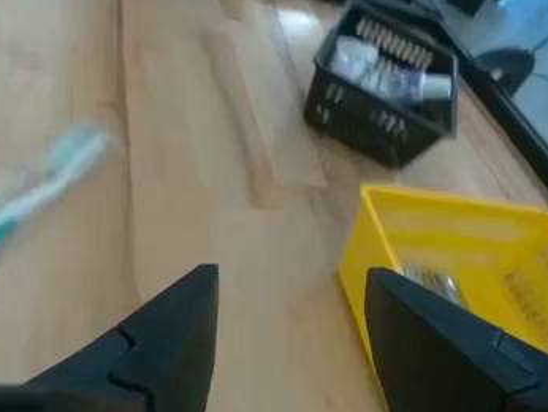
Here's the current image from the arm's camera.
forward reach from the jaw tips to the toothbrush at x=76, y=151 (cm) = 16.5
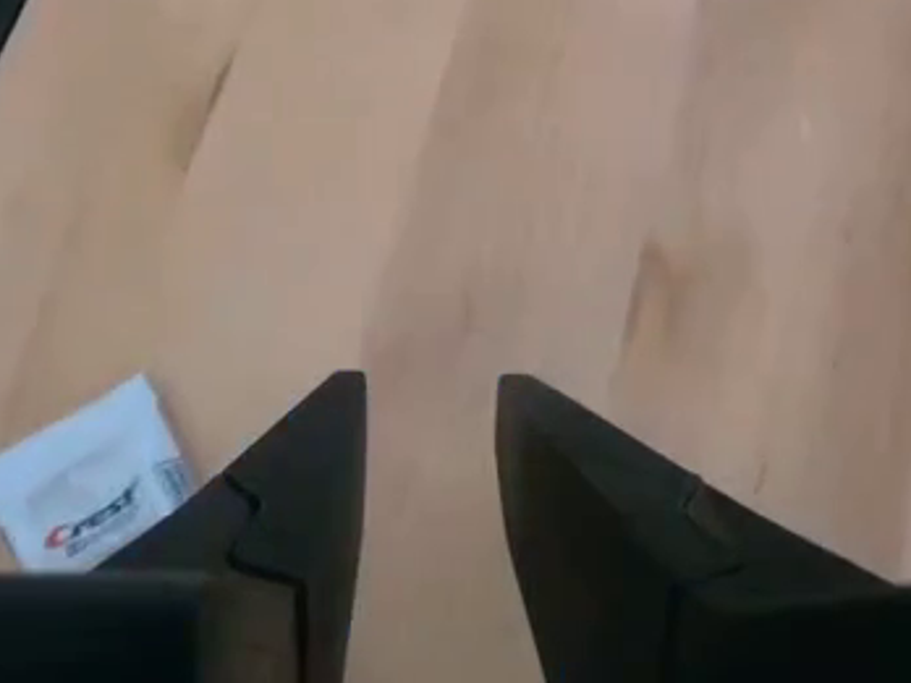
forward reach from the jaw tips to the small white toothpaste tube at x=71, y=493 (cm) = 3.4
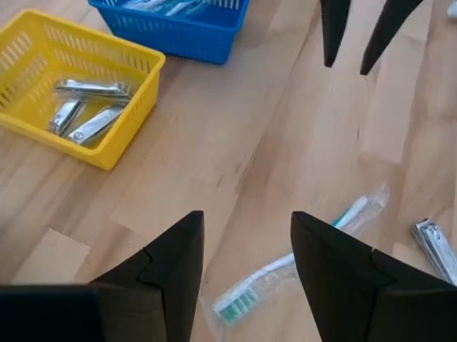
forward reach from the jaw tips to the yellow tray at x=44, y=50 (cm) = 24.1
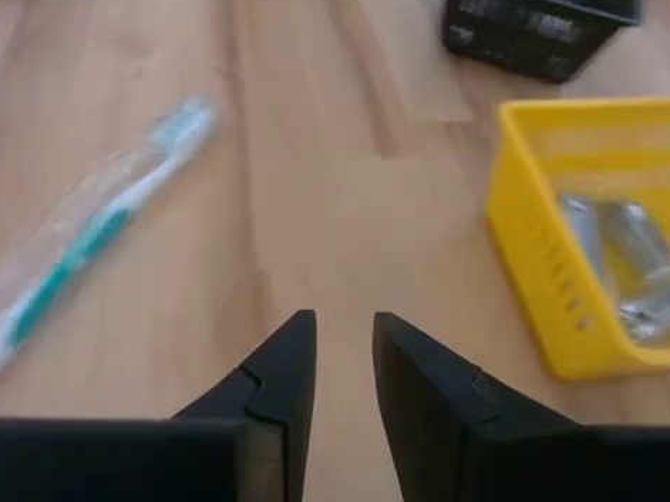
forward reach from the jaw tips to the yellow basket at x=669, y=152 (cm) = 12.7
